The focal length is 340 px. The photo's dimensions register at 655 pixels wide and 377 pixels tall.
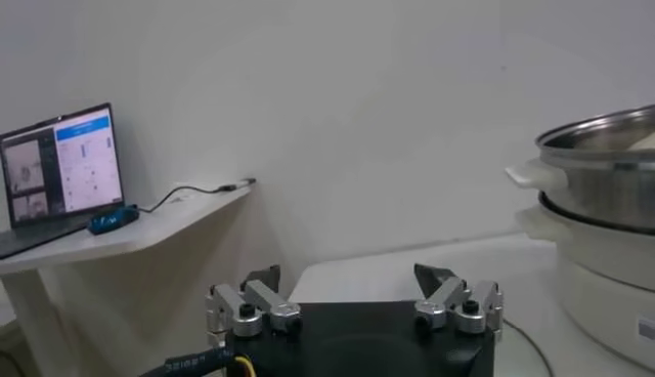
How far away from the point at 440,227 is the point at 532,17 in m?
0.416

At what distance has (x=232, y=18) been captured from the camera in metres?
0.673

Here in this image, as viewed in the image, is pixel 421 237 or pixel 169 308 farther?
pixel 169 308

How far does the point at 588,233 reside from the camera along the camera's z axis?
0.317m

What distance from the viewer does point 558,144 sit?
436mm

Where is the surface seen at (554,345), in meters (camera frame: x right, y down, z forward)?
(0.252, 0.168, 0.372)

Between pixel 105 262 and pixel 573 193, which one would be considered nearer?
pixel 573 193

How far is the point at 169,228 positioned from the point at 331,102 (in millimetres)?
385

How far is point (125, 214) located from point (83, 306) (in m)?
0.547

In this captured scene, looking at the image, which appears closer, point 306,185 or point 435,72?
point 435,72

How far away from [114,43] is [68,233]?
41.8 centimetres

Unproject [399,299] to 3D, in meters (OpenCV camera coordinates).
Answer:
(0.116, 0.169, 0.542)

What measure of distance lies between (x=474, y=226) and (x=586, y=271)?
1.169 feet

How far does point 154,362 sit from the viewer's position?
914mm

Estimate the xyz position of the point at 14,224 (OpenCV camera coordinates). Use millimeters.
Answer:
(-753, 74, 806)

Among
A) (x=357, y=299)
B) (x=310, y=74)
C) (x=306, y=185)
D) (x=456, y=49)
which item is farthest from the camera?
(x=306, y=185)

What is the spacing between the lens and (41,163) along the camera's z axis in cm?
78.5

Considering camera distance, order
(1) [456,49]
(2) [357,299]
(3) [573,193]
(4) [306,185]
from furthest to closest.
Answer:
(4) [306,185] → (1) [456,49] → (2) [357,299] → (3) [573,193]

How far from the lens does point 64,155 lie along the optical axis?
0.767m

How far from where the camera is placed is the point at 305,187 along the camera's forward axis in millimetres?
731

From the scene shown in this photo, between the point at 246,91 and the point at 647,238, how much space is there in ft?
2.159

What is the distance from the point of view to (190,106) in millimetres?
731

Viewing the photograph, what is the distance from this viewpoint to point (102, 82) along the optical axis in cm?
75.4
